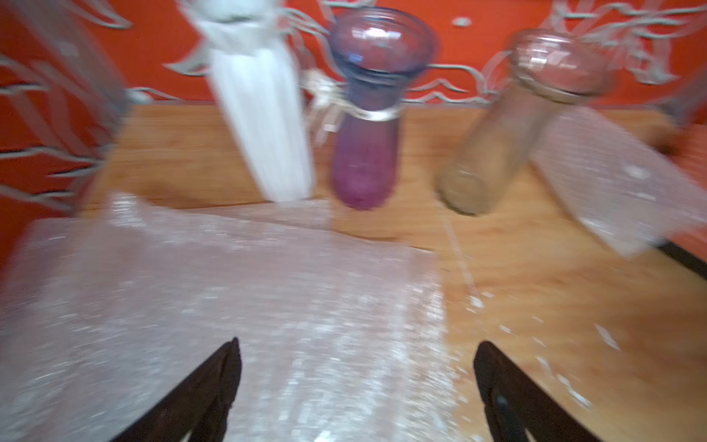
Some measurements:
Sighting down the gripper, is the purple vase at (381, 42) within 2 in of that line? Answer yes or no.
no
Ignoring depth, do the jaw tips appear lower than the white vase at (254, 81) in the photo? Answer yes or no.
yes
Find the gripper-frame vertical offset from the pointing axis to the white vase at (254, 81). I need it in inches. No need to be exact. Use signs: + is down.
-3
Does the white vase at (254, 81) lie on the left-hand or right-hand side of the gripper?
left
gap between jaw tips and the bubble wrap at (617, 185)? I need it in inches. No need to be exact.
17
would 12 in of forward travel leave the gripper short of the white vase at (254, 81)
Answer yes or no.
no
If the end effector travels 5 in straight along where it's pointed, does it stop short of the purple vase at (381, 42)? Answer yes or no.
yes
